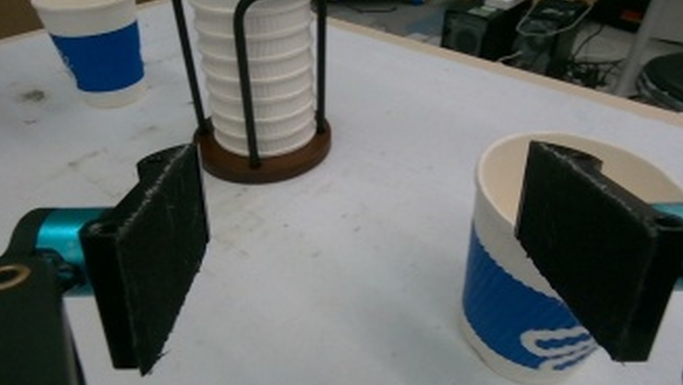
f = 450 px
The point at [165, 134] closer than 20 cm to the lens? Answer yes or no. no
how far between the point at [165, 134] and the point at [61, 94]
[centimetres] 14.3 cm
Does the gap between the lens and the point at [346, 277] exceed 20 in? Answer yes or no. no
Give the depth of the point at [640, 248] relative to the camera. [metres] 0.073 m
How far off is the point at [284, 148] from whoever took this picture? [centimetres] 32.3 cm
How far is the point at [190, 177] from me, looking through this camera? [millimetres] 99 mm
